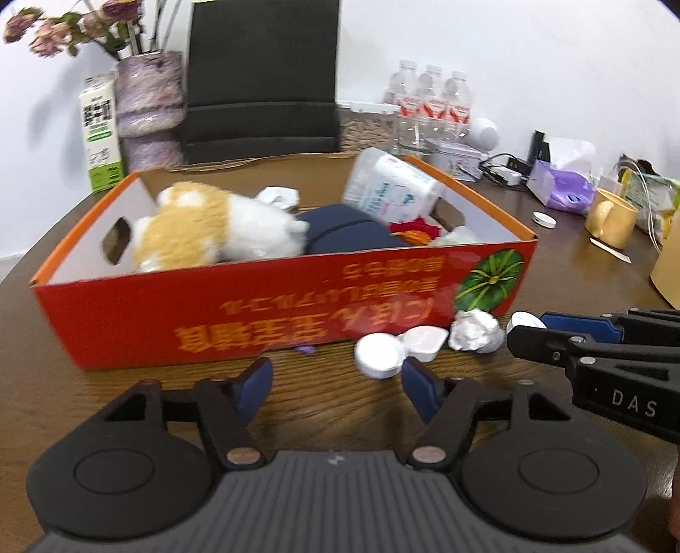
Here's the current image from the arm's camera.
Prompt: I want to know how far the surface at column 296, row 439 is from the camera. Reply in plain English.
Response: The surface at column 296, row 439 appears at a camera distance of 0.146 m.

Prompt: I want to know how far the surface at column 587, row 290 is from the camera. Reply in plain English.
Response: The surface at column 587, row 290 appears at a camera distance of 0.275 m.

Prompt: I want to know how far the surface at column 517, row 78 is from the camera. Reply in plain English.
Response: The surface at column 517, row 78 appears at a camera distance of 0.570 m.

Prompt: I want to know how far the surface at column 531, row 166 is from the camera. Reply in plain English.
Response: The surface at column 531, row 166 appears at a camera distance of 0.644 m.

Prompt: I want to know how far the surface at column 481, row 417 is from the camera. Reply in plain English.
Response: The surface at column 481, row 417 appears at a camera distance of 0.085 m.

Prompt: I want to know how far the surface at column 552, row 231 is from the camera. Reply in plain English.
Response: The surface at column 552, row 231 appears at a camera distance of 0.401 m.

